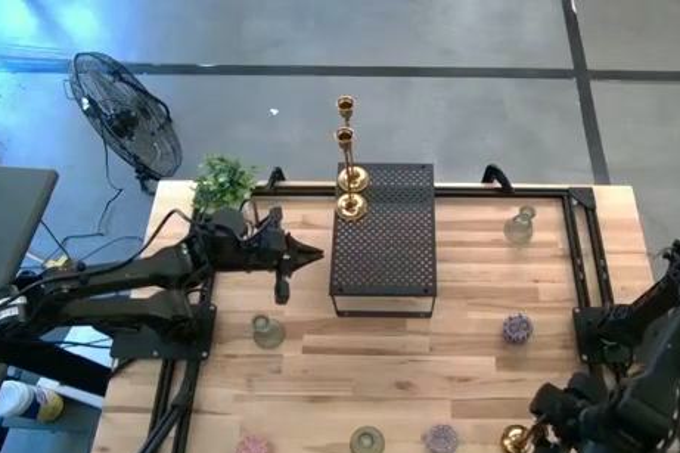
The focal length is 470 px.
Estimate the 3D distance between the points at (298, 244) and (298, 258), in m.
0.030
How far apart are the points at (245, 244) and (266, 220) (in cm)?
6.4
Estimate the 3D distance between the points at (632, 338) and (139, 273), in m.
0.878
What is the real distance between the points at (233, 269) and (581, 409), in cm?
62.5
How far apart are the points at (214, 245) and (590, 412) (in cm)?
64.5
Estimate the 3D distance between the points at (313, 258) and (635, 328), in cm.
61.7
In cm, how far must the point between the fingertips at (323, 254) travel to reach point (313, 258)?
2.7
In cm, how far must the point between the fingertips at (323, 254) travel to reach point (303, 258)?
4.7
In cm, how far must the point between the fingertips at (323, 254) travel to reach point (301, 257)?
4.9
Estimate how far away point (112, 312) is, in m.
0.821
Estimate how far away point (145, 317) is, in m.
0.874
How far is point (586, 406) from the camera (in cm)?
71.3
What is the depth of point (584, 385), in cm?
77.6
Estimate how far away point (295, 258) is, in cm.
87.7
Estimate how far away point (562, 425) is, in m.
0.719
